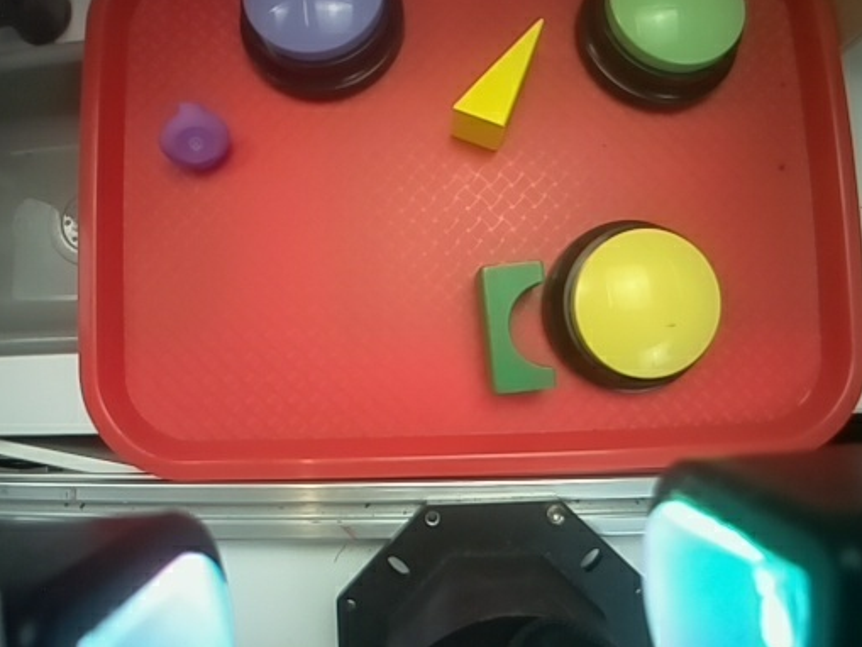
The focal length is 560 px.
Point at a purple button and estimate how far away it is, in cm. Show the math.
Location: (320, 0)
Edges: (243, 17), (400, 17)
Apparent size = 400 − 243 = 157 px
Real size ≈ 7.8 cm
Depth = focal length × real size / apparent size = 560 × 7.8 / 157 = 27.8 cm
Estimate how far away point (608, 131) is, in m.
0.299
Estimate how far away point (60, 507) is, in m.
0.282
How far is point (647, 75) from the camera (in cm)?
27.6
